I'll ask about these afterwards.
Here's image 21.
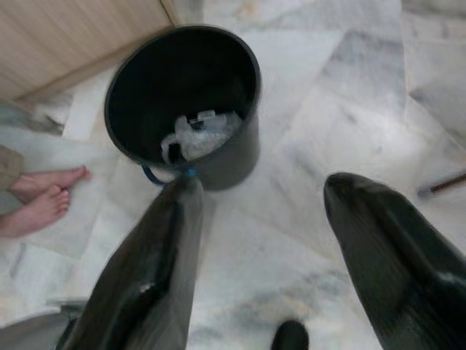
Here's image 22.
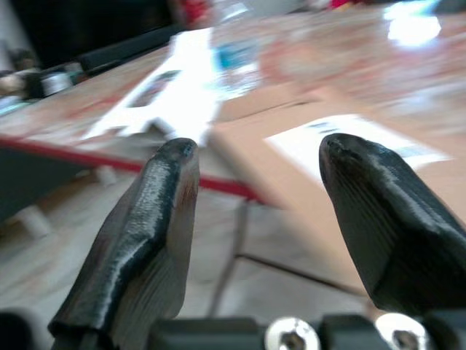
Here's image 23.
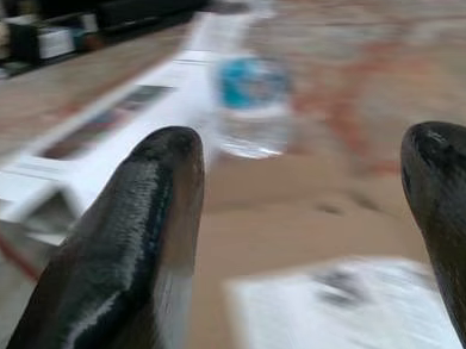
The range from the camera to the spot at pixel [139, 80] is 43.3 cm.
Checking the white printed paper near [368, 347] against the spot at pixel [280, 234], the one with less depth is the white printed paper near [368, 347].
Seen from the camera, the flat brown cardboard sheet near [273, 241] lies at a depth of 25.3 cm.
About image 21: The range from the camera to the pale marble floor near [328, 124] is 76.4 cm.
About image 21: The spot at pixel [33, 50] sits 79.5 cm from the camera.
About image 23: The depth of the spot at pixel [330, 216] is 27.1 cm.
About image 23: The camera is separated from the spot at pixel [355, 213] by 27.4 cm.
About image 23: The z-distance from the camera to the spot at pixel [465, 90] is 43.4 cm.
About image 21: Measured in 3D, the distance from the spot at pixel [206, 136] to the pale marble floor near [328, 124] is 31.6 cm.
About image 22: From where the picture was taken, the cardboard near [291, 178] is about 21.5 cm away.
